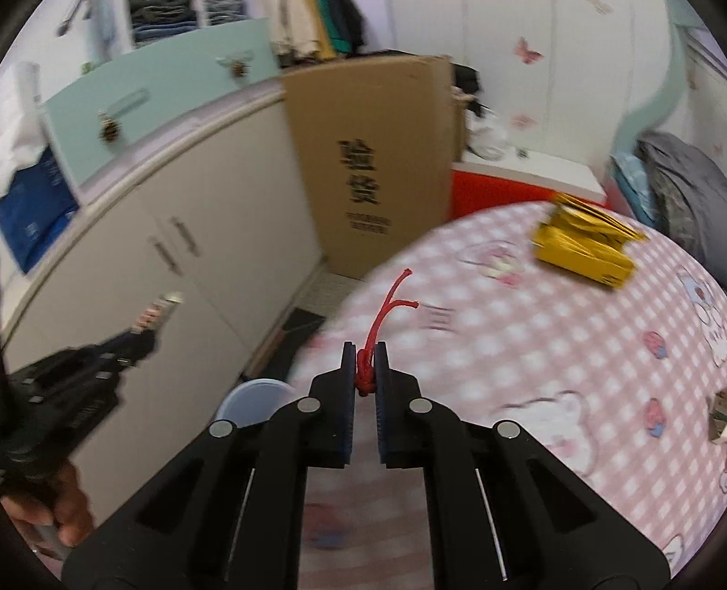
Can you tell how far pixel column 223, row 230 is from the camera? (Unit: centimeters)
68.9 cm or so.
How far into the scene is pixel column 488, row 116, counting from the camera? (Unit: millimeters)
Roughly 924 mm from the viewpoint.
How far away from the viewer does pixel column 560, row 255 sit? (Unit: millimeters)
Somewhere near 184 mm.
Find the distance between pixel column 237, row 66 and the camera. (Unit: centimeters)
I'd say 56.0 cm.
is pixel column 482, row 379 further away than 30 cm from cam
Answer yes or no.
No
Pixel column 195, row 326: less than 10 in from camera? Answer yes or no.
No
